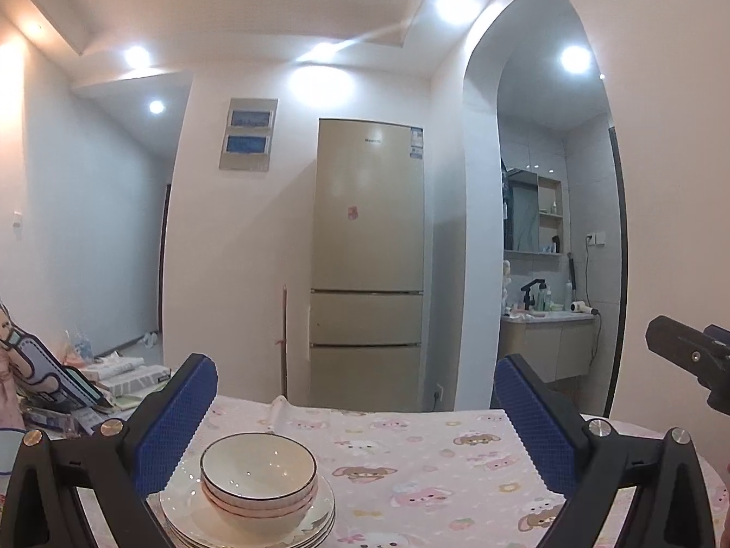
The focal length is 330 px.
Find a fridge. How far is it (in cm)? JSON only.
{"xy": [367, 229], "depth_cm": 150.3}
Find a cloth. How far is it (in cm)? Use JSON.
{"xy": [442, 501], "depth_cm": 35.6}
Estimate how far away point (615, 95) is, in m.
0.657
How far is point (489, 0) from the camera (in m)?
1.268
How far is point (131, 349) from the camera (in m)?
3.058
